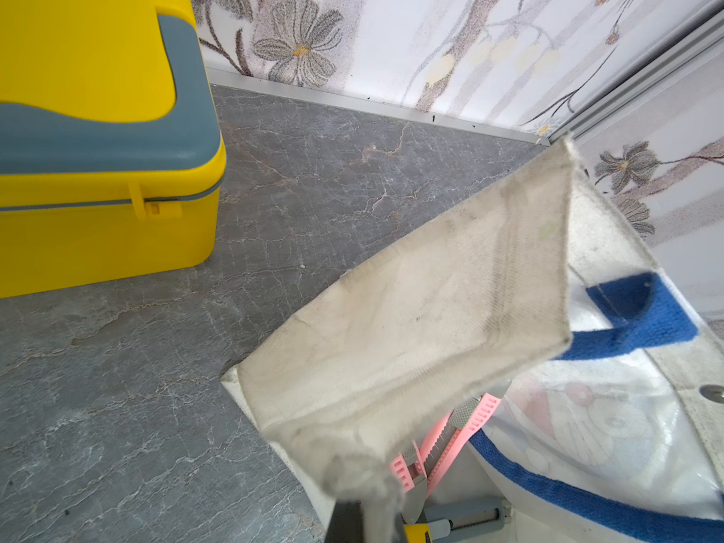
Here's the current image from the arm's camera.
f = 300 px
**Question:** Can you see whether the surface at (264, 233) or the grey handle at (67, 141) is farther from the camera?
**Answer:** the surface at (264, 233)

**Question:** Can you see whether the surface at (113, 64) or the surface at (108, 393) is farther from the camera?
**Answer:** the surface at (108, 393)

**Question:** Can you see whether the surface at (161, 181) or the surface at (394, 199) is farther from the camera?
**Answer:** the surface at (394, 199)

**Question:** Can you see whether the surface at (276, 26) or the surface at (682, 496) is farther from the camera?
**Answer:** the surface at (276, 26)

